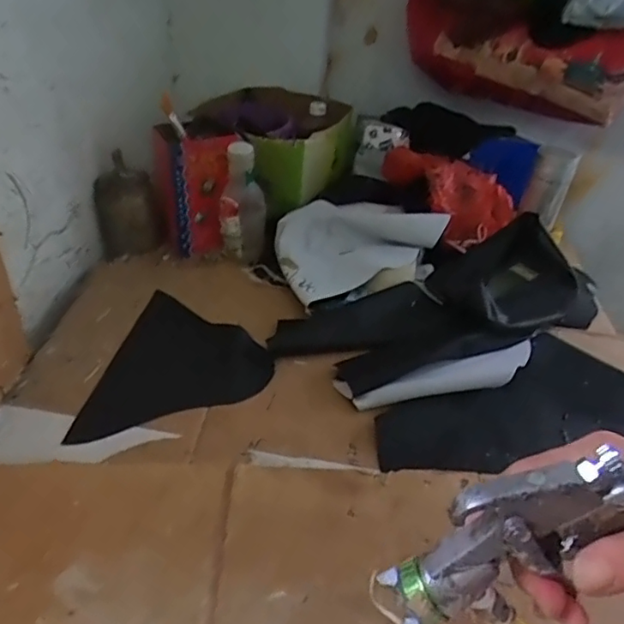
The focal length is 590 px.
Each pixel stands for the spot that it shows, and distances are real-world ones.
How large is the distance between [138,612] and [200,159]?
0.609 metres

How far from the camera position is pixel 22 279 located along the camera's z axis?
2.557ft

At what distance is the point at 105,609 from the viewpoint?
512 mm

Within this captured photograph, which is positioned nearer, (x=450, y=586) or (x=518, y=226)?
(x=450, y=586)

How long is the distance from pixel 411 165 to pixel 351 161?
144 mm

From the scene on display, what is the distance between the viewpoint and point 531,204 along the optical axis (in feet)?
3.536

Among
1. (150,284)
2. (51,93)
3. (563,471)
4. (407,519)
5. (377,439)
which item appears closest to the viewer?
(563,471)

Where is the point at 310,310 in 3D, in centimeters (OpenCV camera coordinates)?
(-0.2, -0.2, 83.7)

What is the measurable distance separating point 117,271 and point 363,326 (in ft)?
1.245

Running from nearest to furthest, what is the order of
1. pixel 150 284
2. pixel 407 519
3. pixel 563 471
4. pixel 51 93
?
pixel 563 471 < pixel 407 519 < pixel 51 93 < pixel 150 284

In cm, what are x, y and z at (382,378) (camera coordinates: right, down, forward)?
(9.5, 8.9, 78.9)

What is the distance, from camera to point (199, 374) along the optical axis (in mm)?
773

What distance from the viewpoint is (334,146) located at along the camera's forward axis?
40.24 inches

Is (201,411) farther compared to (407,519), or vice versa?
(201,411)

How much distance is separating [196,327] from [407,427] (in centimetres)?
31.3

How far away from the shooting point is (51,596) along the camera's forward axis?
51.4 cm

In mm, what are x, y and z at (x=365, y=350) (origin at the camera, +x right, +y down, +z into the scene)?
(72, 51, 794)

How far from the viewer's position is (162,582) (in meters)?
0.531

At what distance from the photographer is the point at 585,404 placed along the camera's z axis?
0.749 m

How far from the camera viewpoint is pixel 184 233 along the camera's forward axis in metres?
0.943

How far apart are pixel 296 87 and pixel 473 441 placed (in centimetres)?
102.3

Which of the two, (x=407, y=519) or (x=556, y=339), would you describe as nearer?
(x=407, y=519)

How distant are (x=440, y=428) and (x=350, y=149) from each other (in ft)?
1.909
